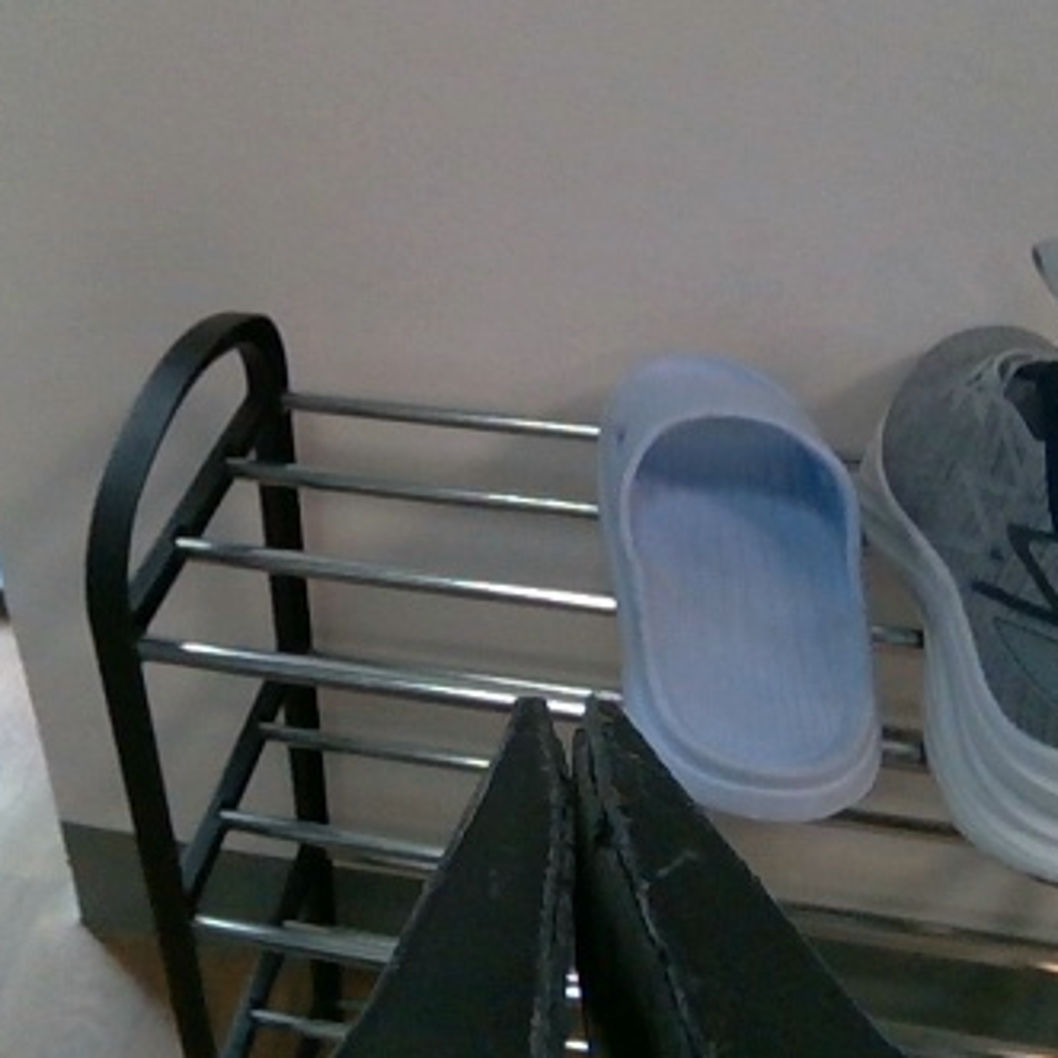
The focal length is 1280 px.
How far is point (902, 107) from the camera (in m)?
0.50
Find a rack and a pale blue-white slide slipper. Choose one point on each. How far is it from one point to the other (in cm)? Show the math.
Rack: pixel (266, 979), depth: about 68.3 cm
Pale blue-white slide slipper: pixel (730, 513), depth: about 48.3 cm
Difference in the image plane: about 33.4 cm
Depth difference = 68.3 - 48.3 = 20.0 cm
Total distance = sqrt(difference in the image plane^2 + depth difference^2) = sqrt(33.4^2 + 20.0^2) = 38.9 cm
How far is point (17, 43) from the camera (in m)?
0.55
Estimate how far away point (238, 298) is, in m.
0.60
